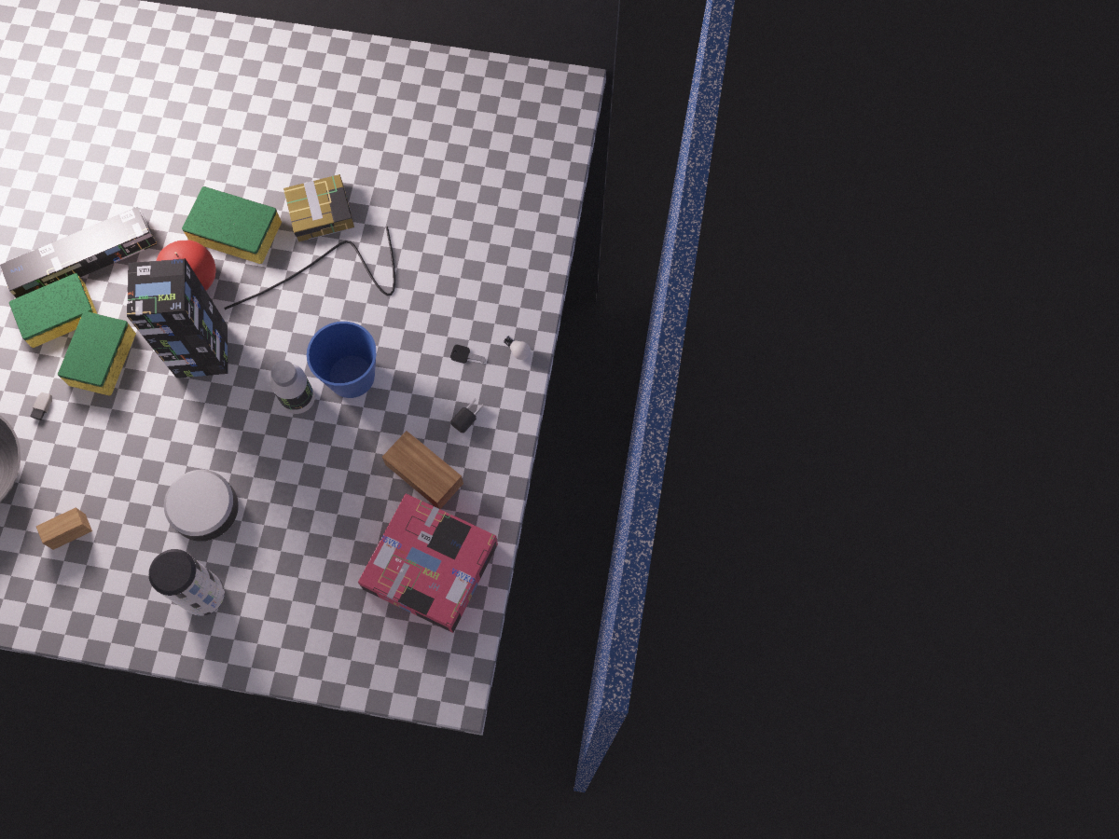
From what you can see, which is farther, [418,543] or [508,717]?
[508,717]

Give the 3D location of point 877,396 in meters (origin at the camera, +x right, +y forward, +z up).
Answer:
(0.632, 2.406, 0.045)

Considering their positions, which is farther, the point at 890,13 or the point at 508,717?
the point at 890,13

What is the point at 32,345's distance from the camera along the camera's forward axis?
1581 mm

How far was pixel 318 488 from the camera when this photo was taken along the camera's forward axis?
1527mm

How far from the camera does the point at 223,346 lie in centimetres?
156.6

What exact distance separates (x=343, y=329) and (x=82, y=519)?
395 millimetres

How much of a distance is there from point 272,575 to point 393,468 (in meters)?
0.197

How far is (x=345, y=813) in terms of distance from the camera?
2.138 meters

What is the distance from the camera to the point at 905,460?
2361 millimetres

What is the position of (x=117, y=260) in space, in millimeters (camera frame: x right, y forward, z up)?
(-596, 1630, 214)

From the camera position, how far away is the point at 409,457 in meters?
1.505

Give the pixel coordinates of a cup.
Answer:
(343, 358)

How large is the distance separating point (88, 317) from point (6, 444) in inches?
7.45

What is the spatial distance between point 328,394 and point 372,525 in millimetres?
186

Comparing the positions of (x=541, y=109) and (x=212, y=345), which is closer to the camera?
(x=212, y=345)

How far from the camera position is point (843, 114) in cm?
262.6

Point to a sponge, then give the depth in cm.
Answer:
(97, 353), 154.6 cm

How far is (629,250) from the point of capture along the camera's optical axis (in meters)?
2.513
